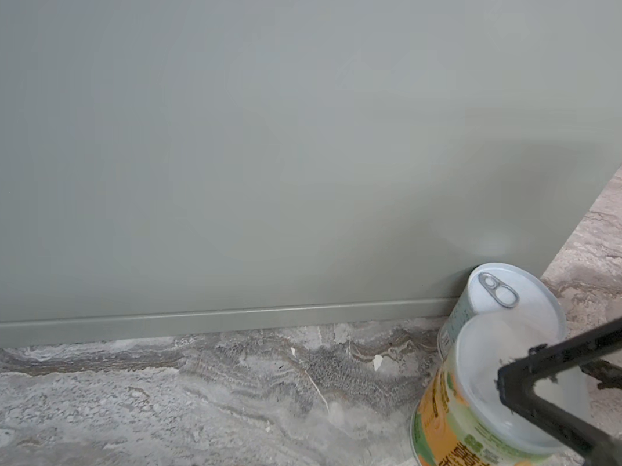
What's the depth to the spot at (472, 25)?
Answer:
The depth of the spot at (472, 25) is 17.3 centimetres.
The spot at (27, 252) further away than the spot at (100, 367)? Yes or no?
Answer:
No
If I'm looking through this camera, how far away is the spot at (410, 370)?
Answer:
The depth of the spot at (410, 370) is 27.9 centimetres.
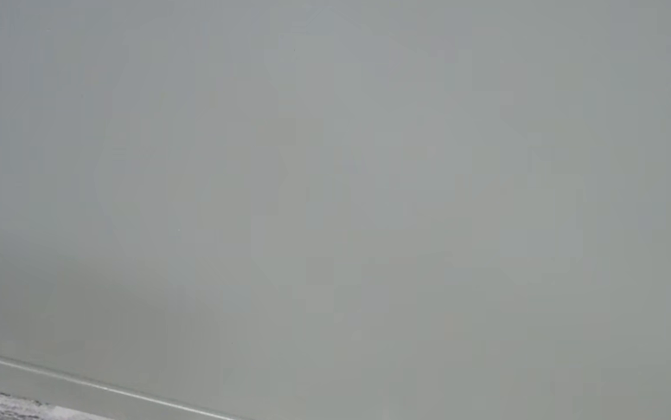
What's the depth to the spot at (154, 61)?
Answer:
The depth of the spot at (154, 61) is 15.2 centimetres.
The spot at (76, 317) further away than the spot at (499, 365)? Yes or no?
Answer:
No
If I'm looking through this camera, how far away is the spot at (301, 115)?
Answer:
The depth of the spot at (301, 115) is 16.4 centimetres.
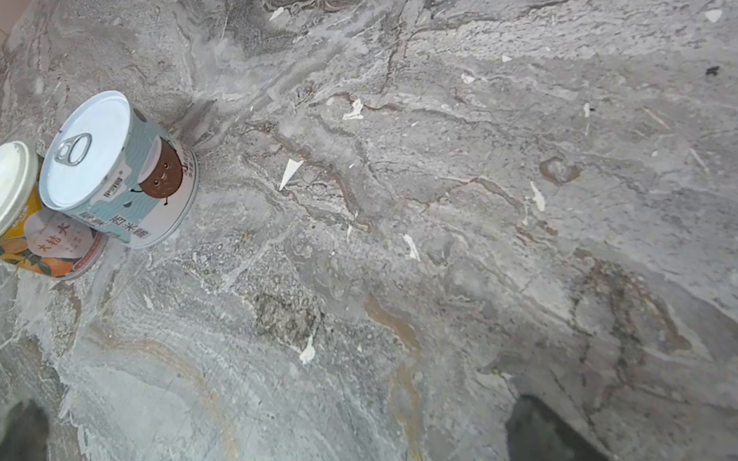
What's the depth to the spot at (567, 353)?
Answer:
The depth of the spot at (567, 353) is 19.1 centimetres.
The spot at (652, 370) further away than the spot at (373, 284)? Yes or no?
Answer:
No
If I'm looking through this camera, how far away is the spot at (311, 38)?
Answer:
The depth of the spot at (311, 38) is 29.8 centimetres.
